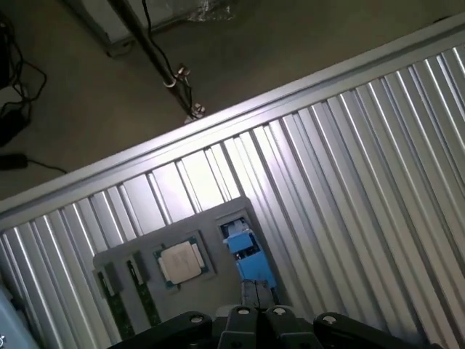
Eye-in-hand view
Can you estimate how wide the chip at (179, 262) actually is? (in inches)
1.9
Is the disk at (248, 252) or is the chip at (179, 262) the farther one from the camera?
chip
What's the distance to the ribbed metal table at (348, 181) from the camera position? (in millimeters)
354
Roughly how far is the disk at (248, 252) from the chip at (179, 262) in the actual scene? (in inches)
6.1
